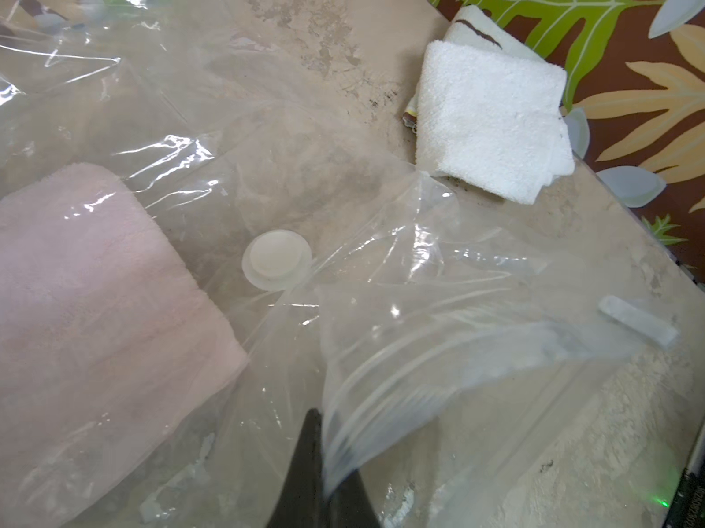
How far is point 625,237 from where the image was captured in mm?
407

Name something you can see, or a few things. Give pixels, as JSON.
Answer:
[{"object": "vacuum bag", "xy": [432, 347]}]

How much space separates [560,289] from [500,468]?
190mm

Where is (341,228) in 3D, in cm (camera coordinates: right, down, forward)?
(-1.3, -3.3, 29.3)

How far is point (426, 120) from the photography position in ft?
1.07

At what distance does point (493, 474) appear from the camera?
0.27 m

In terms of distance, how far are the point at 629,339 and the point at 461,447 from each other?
24.2 cm

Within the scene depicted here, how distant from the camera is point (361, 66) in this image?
369 mm

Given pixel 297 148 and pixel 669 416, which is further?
pixel 669 416

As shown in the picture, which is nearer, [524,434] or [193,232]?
[193,232]

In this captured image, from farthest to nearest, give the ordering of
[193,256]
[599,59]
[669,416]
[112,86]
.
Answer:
[599,59]
[669,416]
[112,86]
[193,256]

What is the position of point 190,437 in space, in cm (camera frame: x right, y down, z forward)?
(-11.9, 11.9, 20.7)

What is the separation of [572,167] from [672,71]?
0.18 metres

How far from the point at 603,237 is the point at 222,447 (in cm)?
47.2

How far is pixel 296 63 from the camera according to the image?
0.34m

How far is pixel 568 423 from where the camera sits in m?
0.30

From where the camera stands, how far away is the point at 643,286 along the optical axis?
1.280 feet

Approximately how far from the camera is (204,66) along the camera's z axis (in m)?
0.30
